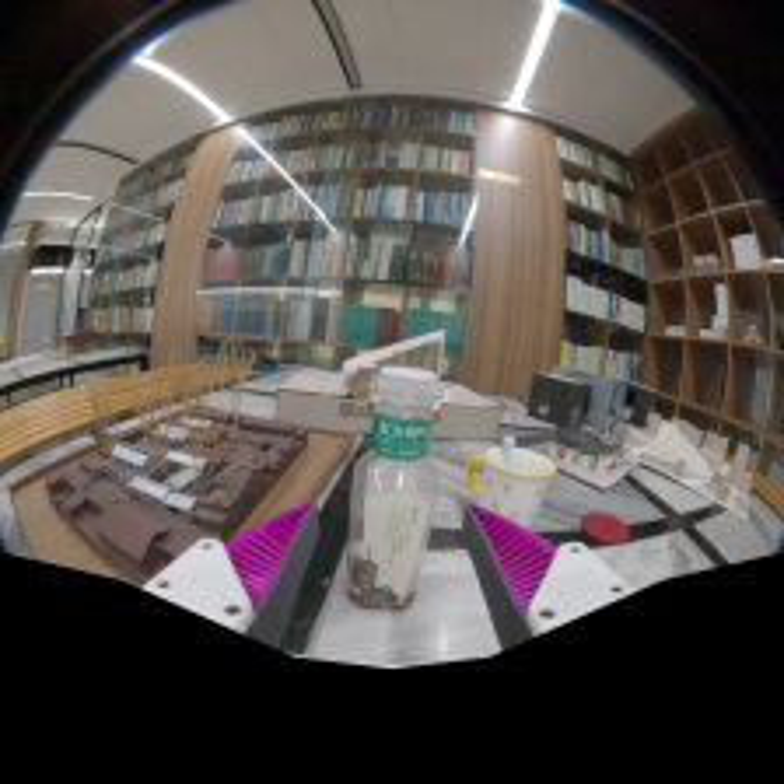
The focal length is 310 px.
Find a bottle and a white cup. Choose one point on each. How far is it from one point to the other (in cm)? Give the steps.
Bottle: pixel (393, 495), depth: about 19.5 cm
White cup: pixel (516, 495), depth: about 33.3 cm
Offset across the image: about 15.9 cm
Depth offset = 33.3 - 19.5 = 13.8 cm
Distance = sqrt(offset across the image^2 + depth offset^2) = sqrt(15.9^2 + 13.8^2) = 21.1 cm
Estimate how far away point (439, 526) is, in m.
0.362
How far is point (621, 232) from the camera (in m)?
1.939
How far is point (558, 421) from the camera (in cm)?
55.8
